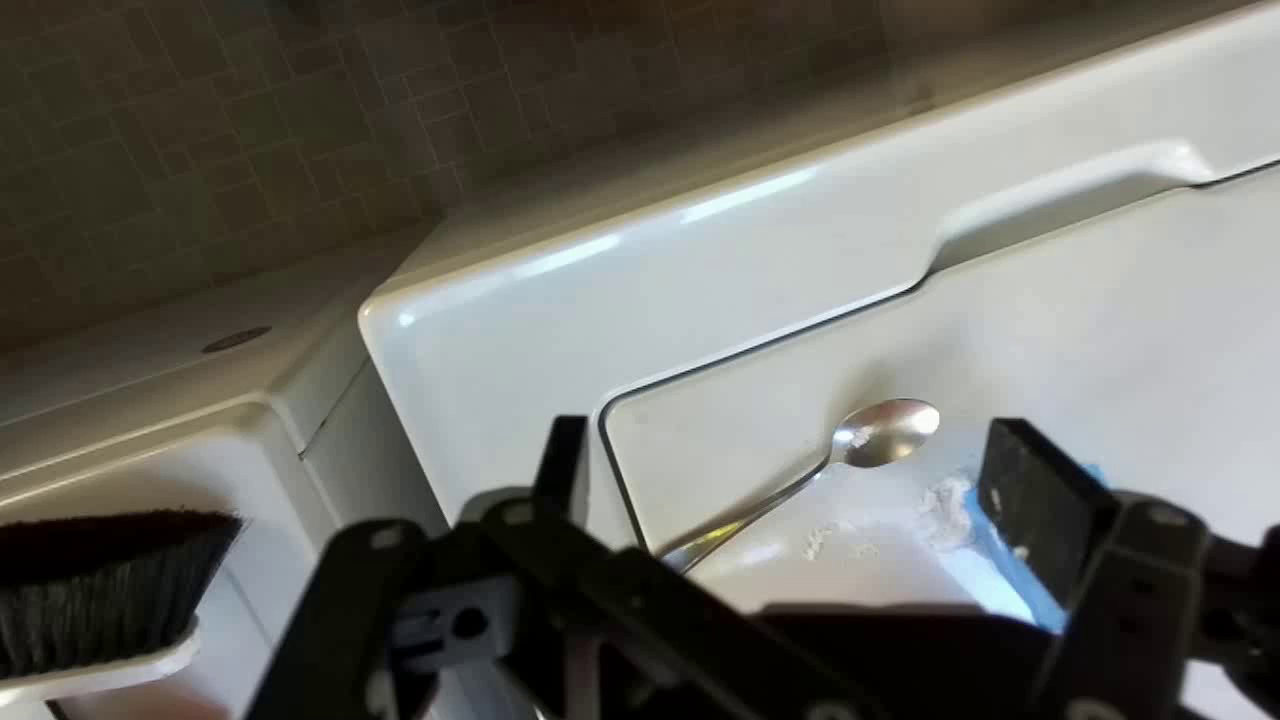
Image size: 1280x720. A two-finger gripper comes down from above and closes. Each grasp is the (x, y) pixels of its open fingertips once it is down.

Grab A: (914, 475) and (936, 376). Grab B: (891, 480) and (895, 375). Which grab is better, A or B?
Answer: B

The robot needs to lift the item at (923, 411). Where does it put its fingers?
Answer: [[873, 365], [905, 483]]

